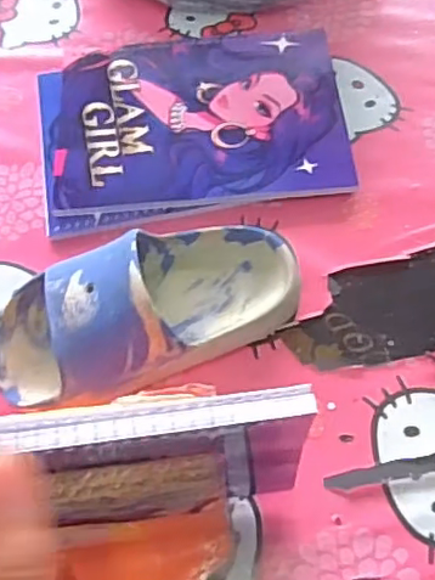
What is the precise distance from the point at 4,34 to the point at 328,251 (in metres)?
0.32

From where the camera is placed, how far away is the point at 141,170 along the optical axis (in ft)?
1.49

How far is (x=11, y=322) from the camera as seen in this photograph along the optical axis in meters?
0.40

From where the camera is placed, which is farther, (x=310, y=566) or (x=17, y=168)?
(x=17, y=168)

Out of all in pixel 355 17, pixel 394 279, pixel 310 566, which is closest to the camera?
pixel 310 566

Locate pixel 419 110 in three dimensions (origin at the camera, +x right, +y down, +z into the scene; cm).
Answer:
(14.3, -12.8, 48.3)

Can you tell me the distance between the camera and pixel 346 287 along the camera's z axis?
0.42 meters

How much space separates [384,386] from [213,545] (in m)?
0.12

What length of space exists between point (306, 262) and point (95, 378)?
14.8cm

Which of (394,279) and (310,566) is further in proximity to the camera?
(394,279)

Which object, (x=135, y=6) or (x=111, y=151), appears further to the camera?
(x=135, y=6)

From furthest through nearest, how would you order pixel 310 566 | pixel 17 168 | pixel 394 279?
pixel 17 168, pixel 394 279, pixel 310 566

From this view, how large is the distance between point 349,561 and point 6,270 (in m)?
0.26

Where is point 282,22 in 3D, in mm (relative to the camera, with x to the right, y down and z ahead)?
(51, -209, 525)

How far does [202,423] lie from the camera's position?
0.23 meters

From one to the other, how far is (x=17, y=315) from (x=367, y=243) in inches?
8.49

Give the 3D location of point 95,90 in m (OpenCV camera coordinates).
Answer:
(-0.089, -0.145, 0.489)

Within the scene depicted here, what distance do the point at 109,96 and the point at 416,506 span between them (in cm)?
32.6

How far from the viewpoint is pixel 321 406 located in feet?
1.27

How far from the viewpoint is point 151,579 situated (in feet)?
1.12

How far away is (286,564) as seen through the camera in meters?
0.35

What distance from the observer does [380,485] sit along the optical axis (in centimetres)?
36.8

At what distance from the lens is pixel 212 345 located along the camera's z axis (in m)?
0.38
